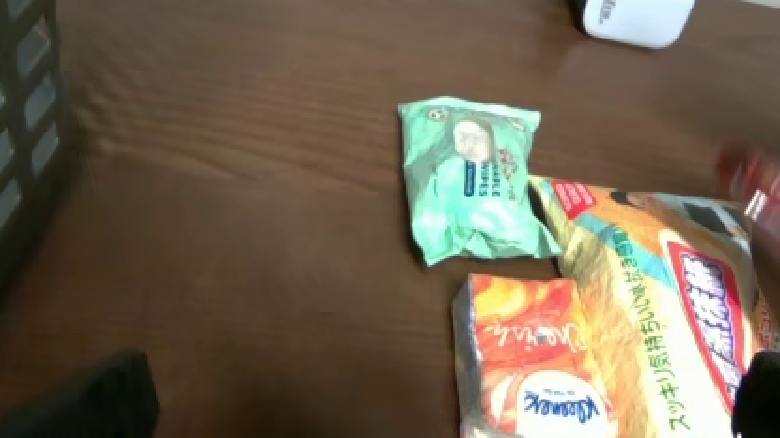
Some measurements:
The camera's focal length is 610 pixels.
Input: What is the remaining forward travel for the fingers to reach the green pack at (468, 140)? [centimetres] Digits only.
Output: 22.1
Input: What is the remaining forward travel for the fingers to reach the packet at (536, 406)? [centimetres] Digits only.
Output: 9.4
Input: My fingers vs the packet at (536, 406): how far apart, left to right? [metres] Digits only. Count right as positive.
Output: 0.036
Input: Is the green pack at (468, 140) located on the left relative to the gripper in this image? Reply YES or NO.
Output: NO
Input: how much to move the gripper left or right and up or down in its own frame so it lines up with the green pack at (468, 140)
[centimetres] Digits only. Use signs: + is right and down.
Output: (1.4, 5.3)
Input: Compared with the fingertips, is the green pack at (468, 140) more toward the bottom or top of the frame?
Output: top
